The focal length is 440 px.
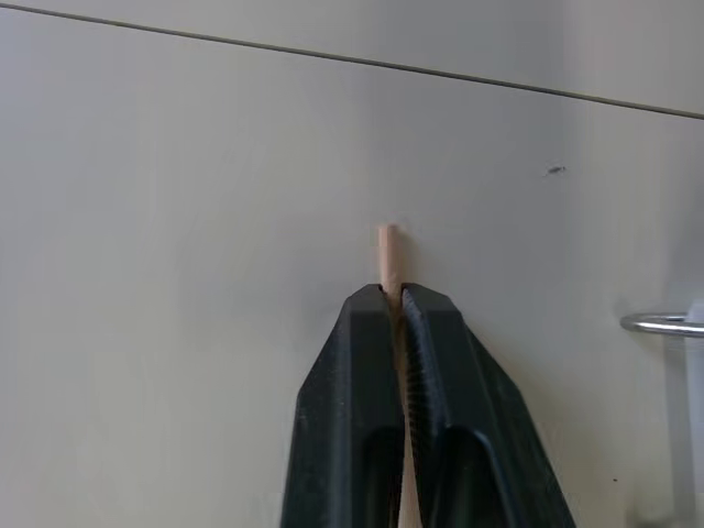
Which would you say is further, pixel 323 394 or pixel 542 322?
pixel 542 322

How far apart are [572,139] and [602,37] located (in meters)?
0.029

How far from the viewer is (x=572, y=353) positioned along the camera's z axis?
109 mm

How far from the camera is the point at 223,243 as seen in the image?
0.330 ft

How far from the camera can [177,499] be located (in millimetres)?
95

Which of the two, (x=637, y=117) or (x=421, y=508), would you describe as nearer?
(x=421, y=508)

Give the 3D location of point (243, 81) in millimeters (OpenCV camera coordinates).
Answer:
(-26, -45, 105)

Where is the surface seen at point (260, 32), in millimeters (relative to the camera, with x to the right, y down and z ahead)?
(-22, -58, 106)

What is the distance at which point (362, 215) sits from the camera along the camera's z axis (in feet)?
0.343

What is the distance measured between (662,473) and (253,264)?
0.381 feet

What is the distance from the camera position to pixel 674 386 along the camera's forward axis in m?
0.112

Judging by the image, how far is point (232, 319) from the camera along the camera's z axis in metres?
0.100

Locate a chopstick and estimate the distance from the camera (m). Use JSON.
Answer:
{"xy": [386, 253], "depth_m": 0.104}

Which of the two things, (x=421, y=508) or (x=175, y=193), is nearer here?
(x=421, y=508)

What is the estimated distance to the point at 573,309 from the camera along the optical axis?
0.110 metres

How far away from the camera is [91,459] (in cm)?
9.5

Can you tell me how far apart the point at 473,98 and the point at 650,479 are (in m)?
0.108

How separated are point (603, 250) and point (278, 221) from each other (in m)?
0.084
